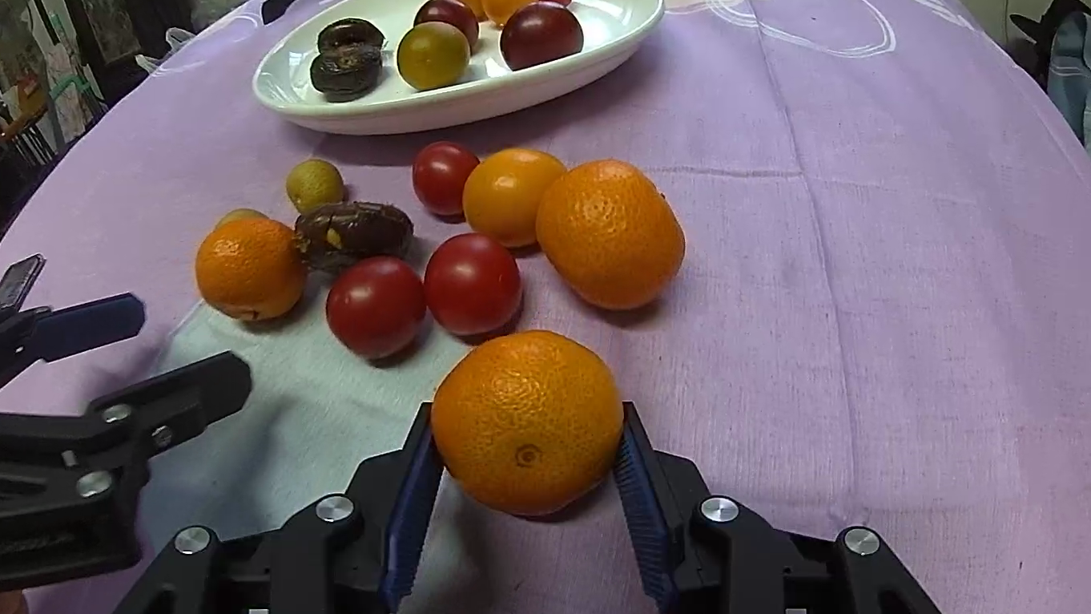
### Between saying the dark date located at (355, 236) is on the photo's right and saying it is on the photo's left, which is accurate, the second or the first?
the second

### If the lens is focused on the orange tomato located at (513, 195), should I tell the photographer to turn the focus nearer or farther to sharpen the orange mandarin located at (526, 423)?
nearer

### Slicing the image top to bottom at a point between the dark date located at (355, 236) and the orange mandarin located at (526, 423), would the orange mandarin located at (526, 423) be in the right or left half?
right

### With y pointing up, when moving the mouse from the orange mandarin located at (526, 423) to the orange tomato located at (513, 195), is the vertical offset positive or negative?
positive

